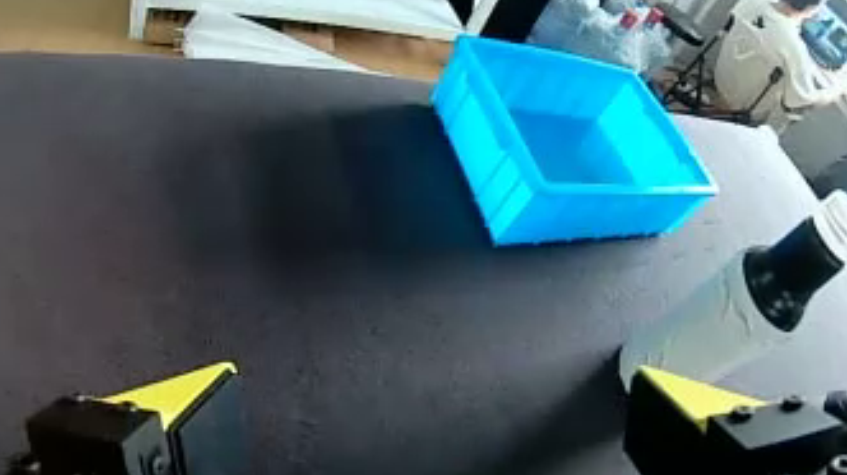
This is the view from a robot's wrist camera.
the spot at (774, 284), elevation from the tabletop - 0.14 metres
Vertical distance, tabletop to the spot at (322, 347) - 0.00 metres
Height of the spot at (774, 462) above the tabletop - 0.23 metres
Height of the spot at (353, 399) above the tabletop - 0.00 metres
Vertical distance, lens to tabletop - 0.28 metres
